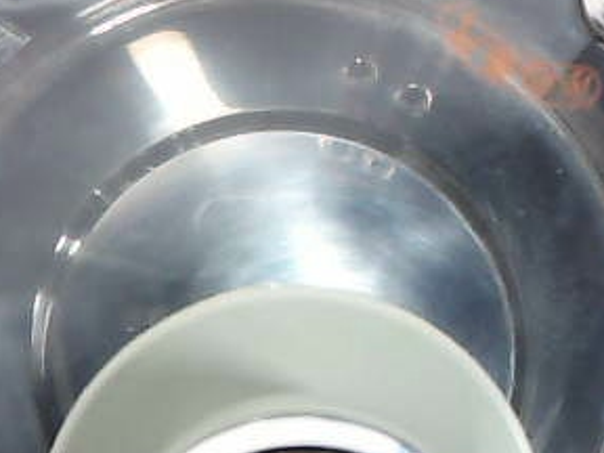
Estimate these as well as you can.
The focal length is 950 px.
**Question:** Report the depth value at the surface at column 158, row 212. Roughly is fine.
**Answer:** about 26 cm

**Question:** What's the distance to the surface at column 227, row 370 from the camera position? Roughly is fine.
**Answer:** about 13 cm

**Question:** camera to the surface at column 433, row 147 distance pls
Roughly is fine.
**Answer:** about 25 cm

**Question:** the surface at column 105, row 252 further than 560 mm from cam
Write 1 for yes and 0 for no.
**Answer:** 0

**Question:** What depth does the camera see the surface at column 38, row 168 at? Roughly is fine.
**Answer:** about 23 cm

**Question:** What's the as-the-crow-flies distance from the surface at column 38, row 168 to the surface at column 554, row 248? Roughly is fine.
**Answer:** about 13 cm

